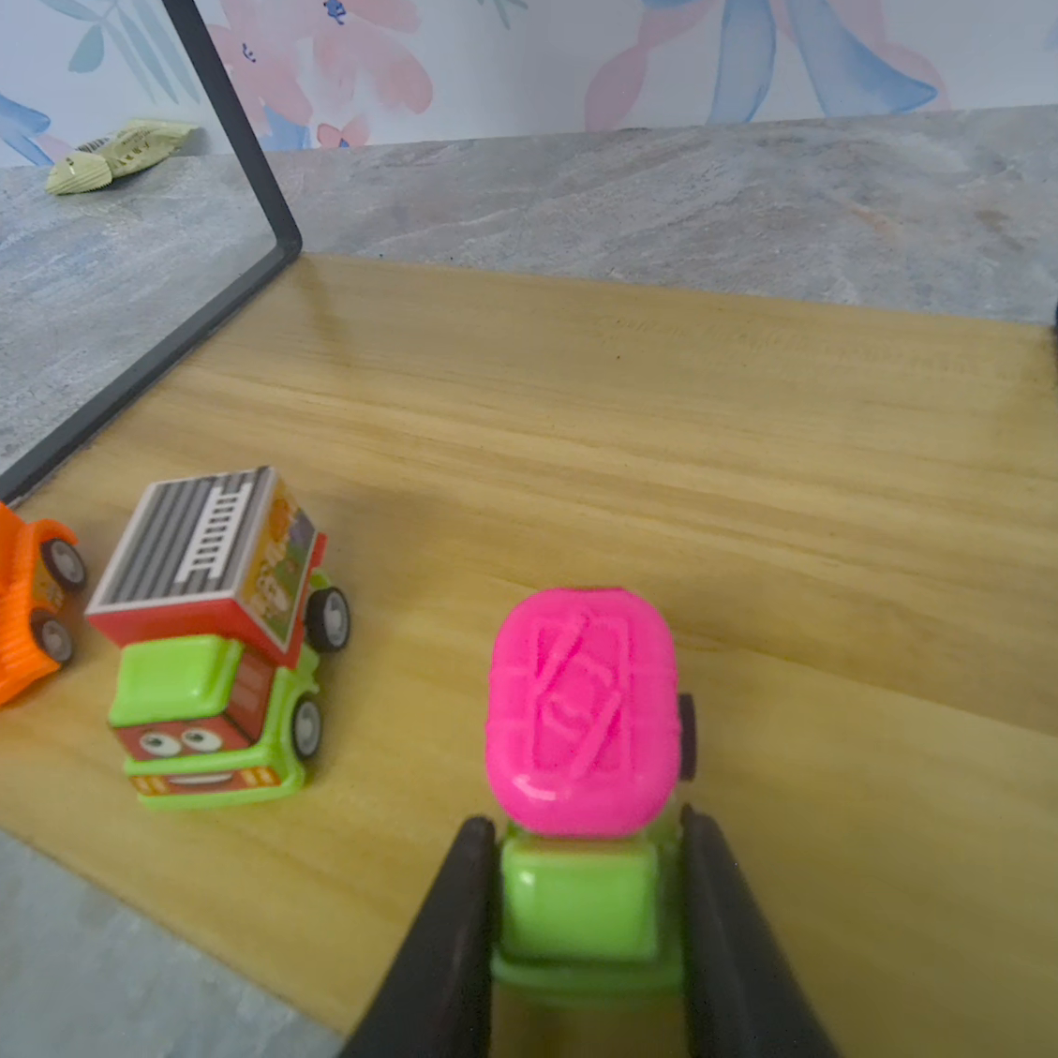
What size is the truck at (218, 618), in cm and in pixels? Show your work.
Actual size ≈ 5.8 cm
Opposite edges: (189, 478), (257, 800)
Size in pixels = √((257 - 189)² + (800 - 478)²) = 329 px
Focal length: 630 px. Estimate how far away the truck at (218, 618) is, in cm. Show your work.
Depth = focal length · actual size / size in pixels = 630 · 5.8 / 329 = 11.1 cm
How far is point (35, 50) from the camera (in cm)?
40.8
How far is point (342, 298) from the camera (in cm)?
24.0
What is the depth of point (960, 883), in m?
0.098
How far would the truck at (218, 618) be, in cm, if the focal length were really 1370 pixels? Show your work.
Depth = focal length · actual size / size in pixels = 1370 · 5.8 / 329 = 24.2 cm
